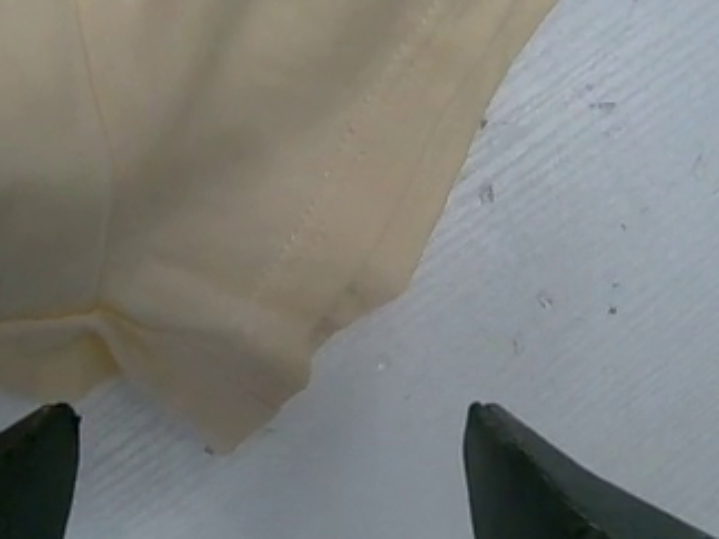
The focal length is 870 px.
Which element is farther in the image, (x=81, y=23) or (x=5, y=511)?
(x=81, y=23)

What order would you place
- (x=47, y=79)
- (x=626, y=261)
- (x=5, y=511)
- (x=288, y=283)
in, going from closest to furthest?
(x=5, y=511)
(x=47, y=79)
(x=288, y=283)
(x=626, y=261)

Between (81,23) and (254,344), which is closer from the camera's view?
(81,23)

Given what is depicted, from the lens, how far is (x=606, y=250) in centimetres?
20.9

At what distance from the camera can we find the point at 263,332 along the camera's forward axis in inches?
6.56

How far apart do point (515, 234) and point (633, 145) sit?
35 millimetres

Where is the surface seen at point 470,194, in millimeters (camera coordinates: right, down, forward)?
(25, -17, 197)

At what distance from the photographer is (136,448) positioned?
19.0 centimetres

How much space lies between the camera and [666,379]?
223 millimetres

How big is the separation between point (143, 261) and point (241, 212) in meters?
0.020

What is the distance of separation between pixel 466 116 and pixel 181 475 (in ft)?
0.331

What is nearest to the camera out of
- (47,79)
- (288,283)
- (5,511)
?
(5,511)

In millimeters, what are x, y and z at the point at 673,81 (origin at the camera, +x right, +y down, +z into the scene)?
(72, -43, 203)

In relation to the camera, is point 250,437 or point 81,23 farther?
point 250,437

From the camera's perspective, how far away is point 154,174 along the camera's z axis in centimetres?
14.3

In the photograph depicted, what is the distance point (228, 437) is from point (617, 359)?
99 millimetres

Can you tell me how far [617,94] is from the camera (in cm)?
20.0

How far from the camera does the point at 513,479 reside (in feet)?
0.385

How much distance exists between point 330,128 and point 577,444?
4.28 inches

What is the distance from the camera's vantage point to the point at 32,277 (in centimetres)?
13.9

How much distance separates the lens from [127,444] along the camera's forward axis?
7.45 inches

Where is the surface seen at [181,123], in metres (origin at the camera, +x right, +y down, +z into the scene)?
(-0.030, -0.024, 0.143)
